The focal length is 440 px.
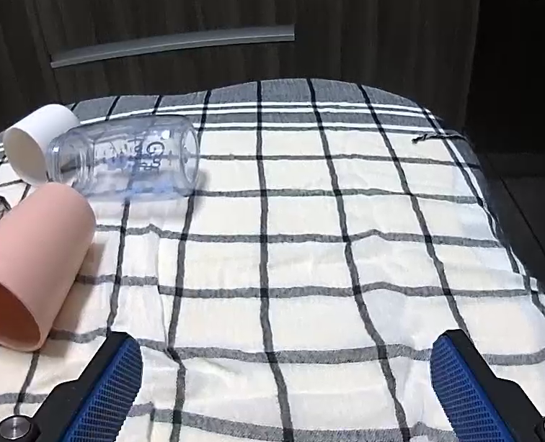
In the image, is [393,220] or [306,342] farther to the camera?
[393,220]

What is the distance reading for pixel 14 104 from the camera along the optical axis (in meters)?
1.004

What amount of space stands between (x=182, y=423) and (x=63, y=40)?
0.976 metres

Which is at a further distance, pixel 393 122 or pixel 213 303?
pixel 393 122

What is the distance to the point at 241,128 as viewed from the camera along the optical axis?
443 mm

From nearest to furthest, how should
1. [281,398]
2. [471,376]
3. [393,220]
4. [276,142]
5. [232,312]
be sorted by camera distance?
[471,376] < [281,398] < [232,312] < [393,220] < [276,142]

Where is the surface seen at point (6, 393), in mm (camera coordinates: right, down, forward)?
(-164, 106, 223)

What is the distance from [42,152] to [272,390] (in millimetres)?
293

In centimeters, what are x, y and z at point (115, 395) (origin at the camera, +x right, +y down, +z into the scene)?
(-3.9, 4.3, 9.9)

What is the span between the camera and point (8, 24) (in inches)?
33.81

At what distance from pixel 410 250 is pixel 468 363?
20.8 centimetres

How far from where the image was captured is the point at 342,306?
26.5 centimetres

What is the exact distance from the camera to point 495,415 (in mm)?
77

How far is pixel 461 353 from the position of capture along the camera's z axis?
0.098 m

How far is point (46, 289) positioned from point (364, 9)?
2.811 ft

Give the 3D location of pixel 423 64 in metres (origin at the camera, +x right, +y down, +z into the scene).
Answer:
(0.343, -0.359, 0.929)

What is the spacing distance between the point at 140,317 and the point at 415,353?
168 mm

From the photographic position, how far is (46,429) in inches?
2.93

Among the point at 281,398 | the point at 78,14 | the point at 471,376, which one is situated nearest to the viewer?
the point at 471,376

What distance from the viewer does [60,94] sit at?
0.991 metres

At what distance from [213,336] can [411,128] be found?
11.48 inches

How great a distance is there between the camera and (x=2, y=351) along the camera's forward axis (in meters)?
0.248

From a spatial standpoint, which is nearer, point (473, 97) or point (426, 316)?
point (426, 316)
